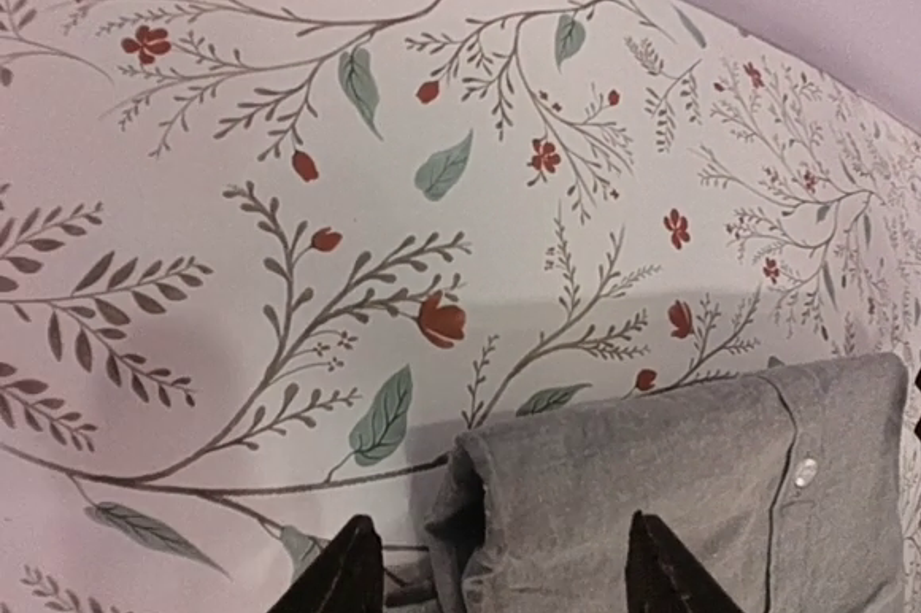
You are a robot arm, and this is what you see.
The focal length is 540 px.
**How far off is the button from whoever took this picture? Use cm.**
17.8 cm.

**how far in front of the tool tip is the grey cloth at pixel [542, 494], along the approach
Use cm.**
2.8 cm.

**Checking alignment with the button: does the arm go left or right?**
Right.

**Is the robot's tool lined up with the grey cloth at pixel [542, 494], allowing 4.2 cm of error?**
Yep.

